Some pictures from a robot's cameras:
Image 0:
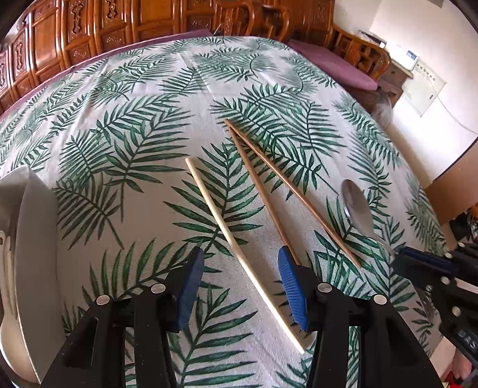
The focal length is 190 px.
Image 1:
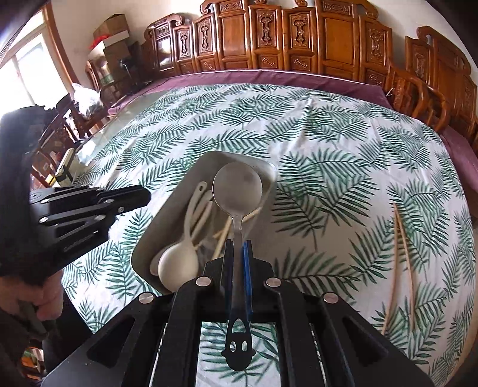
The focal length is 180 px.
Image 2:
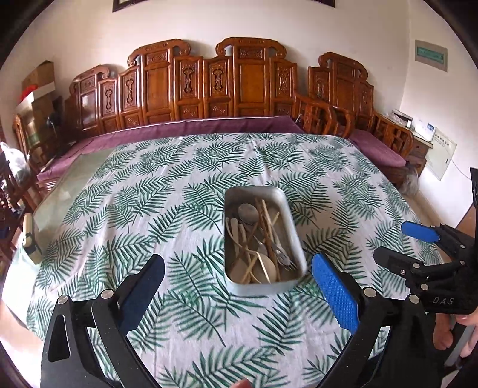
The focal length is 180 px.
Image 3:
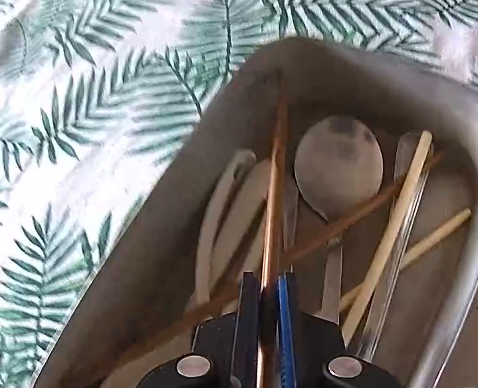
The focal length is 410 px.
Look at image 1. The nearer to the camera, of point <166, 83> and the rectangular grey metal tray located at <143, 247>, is the rectangular grey metal tray located at <143, 247>.
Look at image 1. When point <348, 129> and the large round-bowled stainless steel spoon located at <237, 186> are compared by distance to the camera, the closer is the large round-bowled stainless steel spoon located at <237, 186>.
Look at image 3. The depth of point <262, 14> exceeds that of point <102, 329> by 4.8 in.
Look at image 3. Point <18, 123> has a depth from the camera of 10.8 in.
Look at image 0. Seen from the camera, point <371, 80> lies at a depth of 28.9 in.
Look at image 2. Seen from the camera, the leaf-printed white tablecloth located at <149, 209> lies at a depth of 15.7 in.
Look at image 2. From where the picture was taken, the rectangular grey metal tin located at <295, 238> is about 11.8 in away.
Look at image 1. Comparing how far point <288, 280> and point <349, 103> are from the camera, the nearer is point <288, 280>.
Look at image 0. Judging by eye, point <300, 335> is 4.4 in from the camera.
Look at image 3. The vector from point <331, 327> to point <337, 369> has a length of 0.8 in.
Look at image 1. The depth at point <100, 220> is 4.0 in.
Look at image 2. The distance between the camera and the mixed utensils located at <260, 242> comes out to 13.0 in.
